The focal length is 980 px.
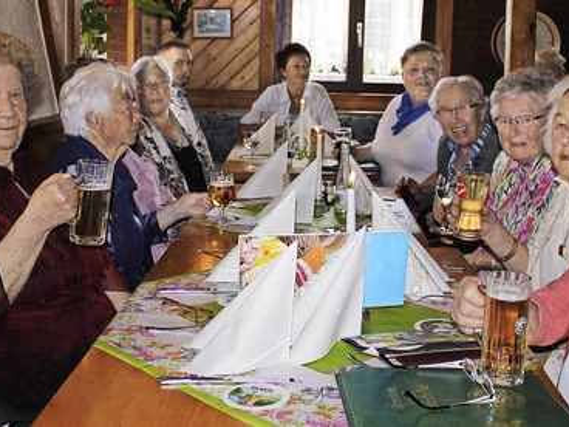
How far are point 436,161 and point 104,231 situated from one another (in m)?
3.37

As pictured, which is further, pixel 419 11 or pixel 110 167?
pixel 419 11

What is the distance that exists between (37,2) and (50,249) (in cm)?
373

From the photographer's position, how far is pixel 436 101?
15.0 ft

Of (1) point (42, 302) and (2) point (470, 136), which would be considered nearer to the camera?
(1) point (42, 302)

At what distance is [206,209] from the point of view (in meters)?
3.46

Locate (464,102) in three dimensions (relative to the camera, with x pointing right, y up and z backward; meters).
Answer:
(0.82, 0.50, -4.43)

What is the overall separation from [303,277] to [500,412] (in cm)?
50

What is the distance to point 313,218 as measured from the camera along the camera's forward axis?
11.5 feet

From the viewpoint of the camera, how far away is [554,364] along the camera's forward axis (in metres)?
2.32

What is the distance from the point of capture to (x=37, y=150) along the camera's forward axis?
5.76 m

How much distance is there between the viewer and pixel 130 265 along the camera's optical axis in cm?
320

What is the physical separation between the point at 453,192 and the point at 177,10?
7.57 metres

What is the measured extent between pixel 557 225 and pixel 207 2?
325 inches

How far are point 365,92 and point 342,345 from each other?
29.9 feet

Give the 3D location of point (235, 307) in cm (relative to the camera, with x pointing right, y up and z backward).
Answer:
(-9, -17, -176)

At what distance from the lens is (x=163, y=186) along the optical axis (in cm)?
413

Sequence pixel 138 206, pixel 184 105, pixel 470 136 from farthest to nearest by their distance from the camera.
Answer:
pixel 184 105
pixel 470 136
pixel 138 206

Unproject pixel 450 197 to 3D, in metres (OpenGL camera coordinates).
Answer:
(0.52, 0.05, -3.04)

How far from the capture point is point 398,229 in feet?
8.02

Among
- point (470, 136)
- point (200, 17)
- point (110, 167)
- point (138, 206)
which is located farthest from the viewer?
point (200, 17)

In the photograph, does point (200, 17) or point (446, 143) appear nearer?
point (446, 143)

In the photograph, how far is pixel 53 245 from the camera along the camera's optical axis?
2595 millimetres
